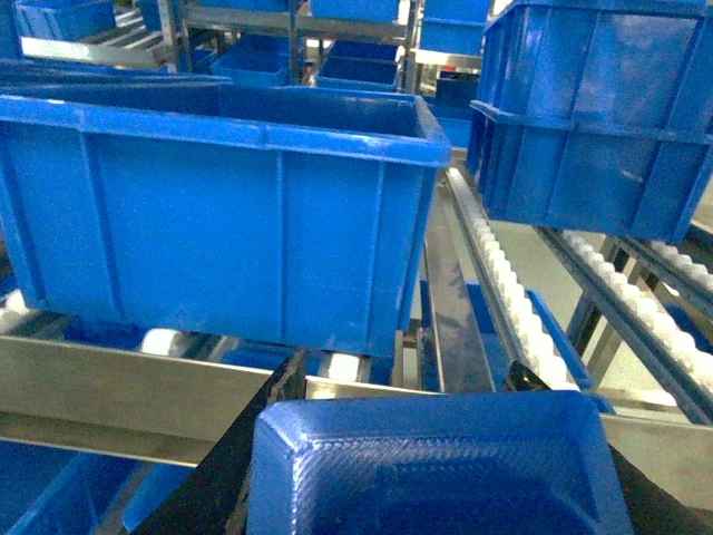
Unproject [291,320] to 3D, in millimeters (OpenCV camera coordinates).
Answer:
(-57, 32, 342)

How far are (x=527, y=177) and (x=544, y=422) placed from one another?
0.714 m

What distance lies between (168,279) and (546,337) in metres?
0.330

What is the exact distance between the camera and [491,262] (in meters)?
0.600

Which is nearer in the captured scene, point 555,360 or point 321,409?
point 321,409

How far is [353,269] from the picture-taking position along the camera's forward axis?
318 millimetres

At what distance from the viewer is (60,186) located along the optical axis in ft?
1.019

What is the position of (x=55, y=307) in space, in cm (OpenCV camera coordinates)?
(-25.1, 2.3, 36.1)

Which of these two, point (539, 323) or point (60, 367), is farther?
point (539, 323)

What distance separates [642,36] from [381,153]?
1.857 ft

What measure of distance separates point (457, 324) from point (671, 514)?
1.039 feet

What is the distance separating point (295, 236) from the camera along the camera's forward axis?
31.0 centimetres

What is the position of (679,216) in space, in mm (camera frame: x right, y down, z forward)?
(486, -96, 699)

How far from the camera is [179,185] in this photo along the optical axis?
29.9 centimetres

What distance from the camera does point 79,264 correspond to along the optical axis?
33.9 cm

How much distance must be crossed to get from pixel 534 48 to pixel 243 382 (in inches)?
24.50

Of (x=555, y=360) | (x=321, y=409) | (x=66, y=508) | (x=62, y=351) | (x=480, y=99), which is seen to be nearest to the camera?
(x=321, y=409)

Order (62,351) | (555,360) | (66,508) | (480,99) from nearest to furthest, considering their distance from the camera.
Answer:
(62,351), (555,360), (66,508), (480,99)

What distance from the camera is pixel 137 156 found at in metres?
0.293

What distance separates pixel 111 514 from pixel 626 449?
0.756m

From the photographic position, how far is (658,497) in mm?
64

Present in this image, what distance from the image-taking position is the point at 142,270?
0.334 meters
